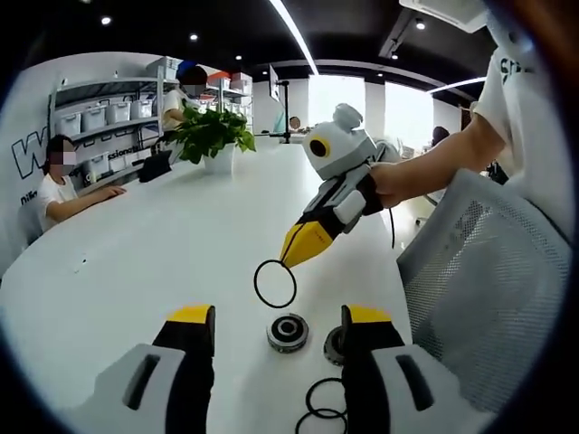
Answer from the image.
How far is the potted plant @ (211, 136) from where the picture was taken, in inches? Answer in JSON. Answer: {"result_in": 26.2}
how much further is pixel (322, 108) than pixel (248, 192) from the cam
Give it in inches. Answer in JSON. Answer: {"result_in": 166.1}
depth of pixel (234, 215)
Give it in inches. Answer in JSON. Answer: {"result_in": 16.7}
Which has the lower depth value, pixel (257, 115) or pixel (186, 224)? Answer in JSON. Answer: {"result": "pixel (186, 224)"}
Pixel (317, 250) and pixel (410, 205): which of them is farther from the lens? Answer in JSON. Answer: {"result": "pixel (410, 205)"}
